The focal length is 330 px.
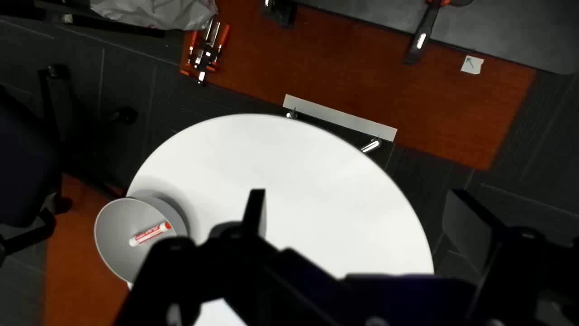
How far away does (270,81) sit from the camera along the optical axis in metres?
1.337

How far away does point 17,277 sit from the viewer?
1.977 m

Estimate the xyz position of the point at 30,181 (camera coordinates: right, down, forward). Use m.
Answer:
(-0.837, 0.055, 1.063)

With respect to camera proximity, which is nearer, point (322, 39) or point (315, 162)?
point (315, 162)

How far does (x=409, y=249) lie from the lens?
534 mm

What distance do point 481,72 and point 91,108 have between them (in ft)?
5.135

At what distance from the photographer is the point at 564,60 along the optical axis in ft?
2.922

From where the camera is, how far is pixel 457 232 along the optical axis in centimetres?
14.8

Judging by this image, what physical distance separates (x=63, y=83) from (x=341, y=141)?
144.8 cm

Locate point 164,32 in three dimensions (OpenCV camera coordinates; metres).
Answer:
(-0.494, -0.509, 1.287)

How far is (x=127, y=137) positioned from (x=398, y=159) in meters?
1.152

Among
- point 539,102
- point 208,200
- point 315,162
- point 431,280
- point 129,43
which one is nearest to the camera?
point 431,280

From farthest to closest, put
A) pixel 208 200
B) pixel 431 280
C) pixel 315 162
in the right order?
pixel 208 200 > pixel 315 162 > pixel 431 280

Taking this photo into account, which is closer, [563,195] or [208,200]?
[208,200]

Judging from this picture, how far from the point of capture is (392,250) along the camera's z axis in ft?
1.774

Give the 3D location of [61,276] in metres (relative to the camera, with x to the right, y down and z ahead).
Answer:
(-1.309, 0.640, 1.886)

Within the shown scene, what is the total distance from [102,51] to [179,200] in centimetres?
108.2

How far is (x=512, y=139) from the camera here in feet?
3.973

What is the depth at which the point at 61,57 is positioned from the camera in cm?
141.1

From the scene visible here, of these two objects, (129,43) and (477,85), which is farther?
(129,43)

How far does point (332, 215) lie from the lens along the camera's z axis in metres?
0.550

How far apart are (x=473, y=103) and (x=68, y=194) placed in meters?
1.922

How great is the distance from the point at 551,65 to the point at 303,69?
0.776 m
